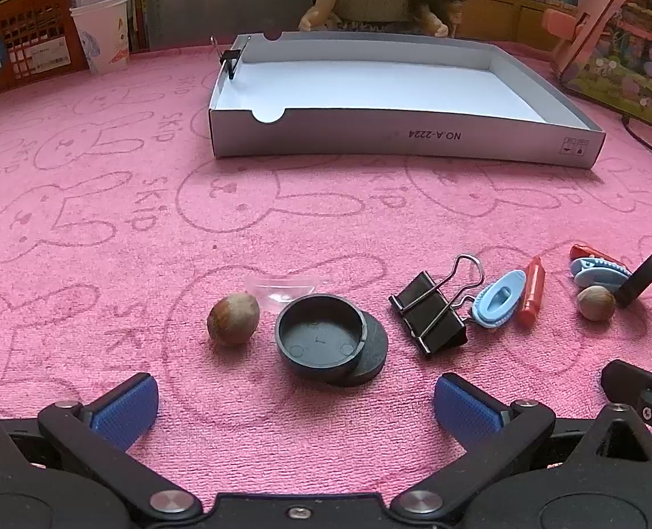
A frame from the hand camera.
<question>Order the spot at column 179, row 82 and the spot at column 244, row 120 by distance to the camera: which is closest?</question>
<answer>the spot at column 244, row 120</answer>
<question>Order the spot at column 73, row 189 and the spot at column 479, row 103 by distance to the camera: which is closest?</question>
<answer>the spot at column 73, row 189</answer>
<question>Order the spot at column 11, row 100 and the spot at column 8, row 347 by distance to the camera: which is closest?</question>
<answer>the spot at column 8, row 347</answer>
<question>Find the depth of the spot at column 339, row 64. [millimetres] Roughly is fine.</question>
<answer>424 millimetres</answer>
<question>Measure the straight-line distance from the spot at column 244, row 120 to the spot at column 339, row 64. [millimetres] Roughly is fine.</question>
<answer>222 millimetres</answer>
